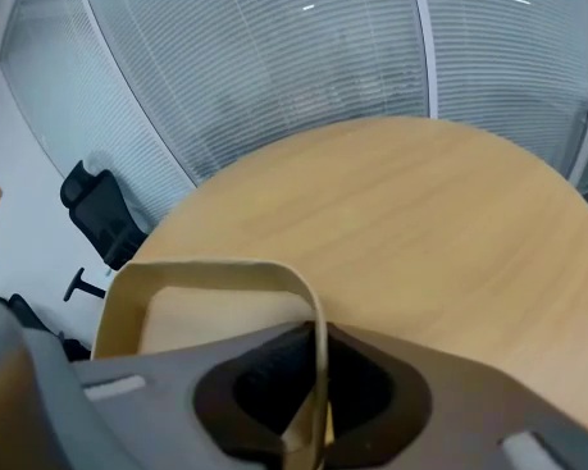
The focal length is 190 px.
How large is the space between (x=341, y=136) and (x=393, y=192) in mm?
306

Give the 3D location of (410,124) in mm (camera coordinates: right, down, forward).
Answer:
(301, -293, 408)

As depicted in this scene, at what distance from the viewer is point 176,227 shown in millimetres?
500

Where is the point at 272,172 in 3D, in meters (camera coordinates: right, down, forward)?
(-0.057, -0.159, 0.479)

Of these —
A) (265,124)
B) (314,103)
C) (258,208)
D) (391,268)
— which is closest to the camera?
(391,268)

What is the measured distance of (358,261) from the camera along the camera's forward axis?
0.219 meters

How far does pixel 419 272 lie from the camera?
0.587 feet

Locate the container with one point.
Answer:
[206, 283]

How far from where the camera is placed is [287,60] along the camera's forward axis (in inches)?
19.59

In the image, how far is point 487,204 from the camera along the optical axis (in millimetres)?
184

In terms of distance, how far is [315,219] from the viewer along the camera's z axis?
0.298 m

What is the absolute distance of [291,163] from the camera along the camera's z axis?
1.563ft

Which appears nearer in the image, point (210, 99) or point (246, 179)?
point (246, 179)

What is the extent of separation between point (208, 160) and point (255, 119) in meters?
0.301

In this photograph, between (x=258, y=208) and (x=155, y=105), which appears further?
(x=155, y=105)

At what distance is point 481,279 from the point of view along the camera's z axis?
0.140 meters

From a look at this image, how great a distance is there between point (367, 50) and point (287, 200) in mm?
571

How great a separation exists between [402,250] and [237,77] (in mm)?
740
